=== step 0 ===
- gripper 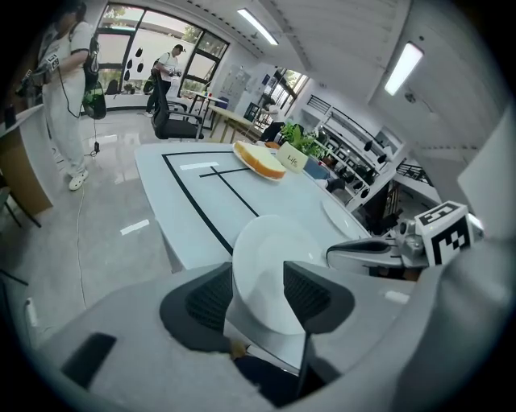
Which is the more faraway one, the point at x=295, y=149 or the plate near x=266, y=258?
point at x=295, y=149

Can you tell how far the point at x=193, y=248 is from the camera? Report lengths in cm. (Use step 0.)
11.5

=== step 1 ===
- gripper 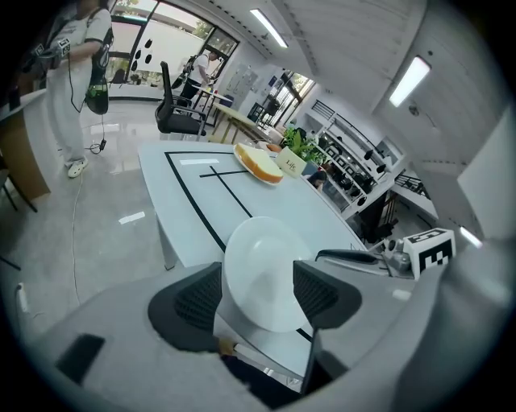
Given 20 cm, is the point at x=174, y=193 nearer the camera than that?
yes

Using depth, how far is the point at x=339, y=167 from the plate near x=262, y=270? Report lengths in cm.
326.5

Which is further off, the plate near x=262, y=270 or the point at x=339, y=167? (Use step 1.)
point at x=339, y=167

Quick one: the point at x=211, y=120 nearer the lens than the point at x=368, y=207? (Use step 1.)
yes

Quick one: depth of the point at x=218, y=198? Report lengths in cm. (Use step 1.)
19.3

